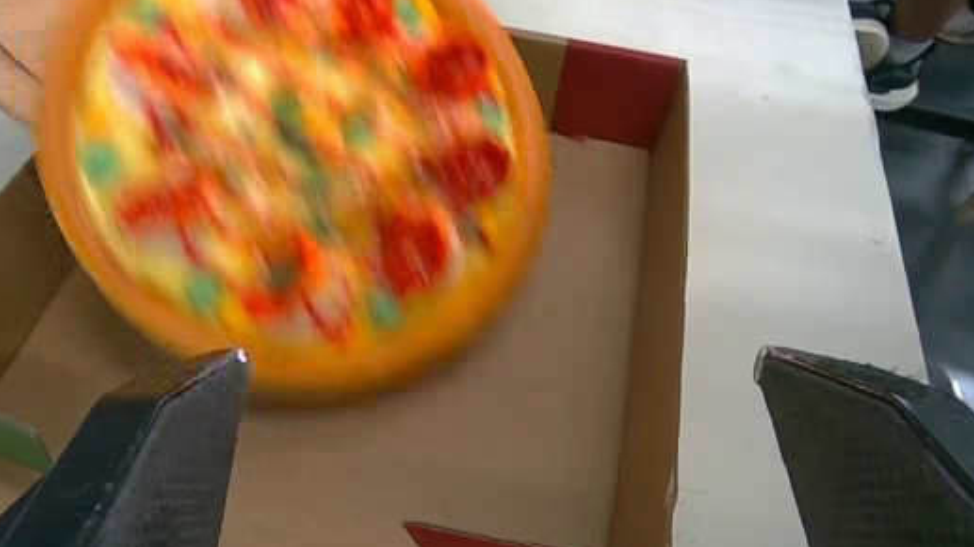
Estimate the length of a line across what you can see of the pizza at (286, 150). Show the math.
Physical span: about 15.3 cm
Endpoints: (80, 39), (511, 271)
Span in the image = sqrt((511 - 80)^2 + (271 - 39)^2) = 489 px
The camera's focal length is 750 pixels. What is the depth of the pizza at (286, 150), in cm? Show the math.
Depth = focal length * physical span / span in the image = 750 * 15.3 / 489 = 23.5 cm
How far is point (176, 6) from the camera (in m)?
0.242
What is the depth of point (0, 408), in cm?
23.5
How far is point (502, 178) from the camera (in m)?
0.247
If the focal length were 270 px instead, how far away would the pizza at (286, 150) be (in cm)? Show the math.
Depth = focal length * physical span / span in the image = 270 * 15.3 / 489 = 8.4 cm
